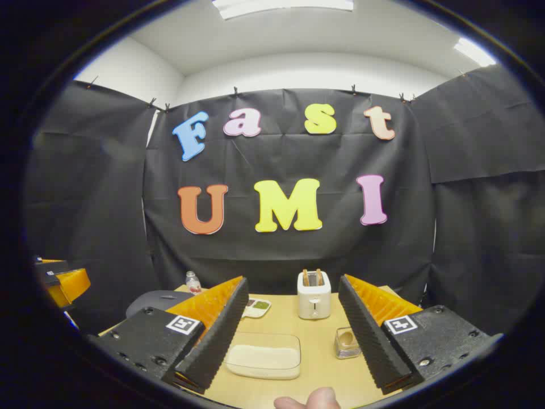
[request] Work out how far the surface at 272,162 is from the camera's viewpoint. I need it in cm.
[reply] 103.8
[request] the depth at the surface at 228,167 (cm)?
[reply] 103.6
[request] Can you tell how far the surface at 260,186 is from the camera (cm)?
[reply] 102.9
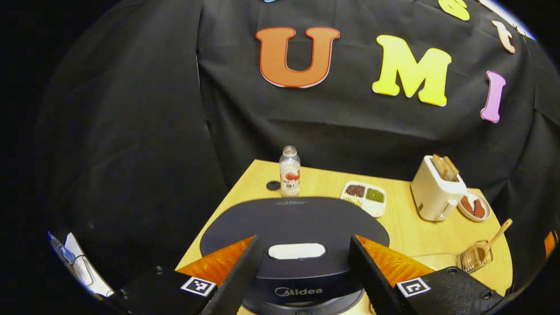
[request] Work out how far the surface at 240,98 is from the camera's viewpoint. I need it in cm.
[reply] 73.0
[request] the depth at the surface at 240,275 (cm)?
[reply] 9.1
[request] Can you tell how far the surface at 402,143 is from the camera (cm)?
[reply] 64.8
